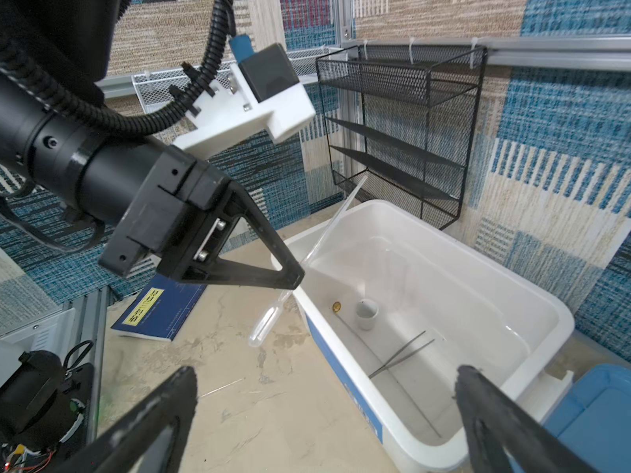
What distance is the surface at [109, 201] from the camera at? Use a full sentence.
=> Judging by eye, the surface at [109, 201] is 5.7 inches from the camera.
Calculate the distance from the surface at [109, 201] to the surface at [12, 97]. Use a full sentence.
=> Measured point to point, the surface at [109, 201] and the surface at [12, 97] are 2.3 inches apart.
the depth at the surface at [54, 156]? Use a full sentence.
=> The image puts the surface at [54, 156] at a depth of 5.4 inches.
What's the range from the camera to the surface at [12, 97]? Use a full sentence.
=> Relative to the camera, the surface at [12, 97] sits at a depth of 5.1 inches.
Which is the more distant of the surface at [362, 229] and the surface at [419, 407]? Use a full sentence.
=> Between the surface at [362, 229] and the surface at [419, 407], the more distant from the lens is the surface at [362, 229].
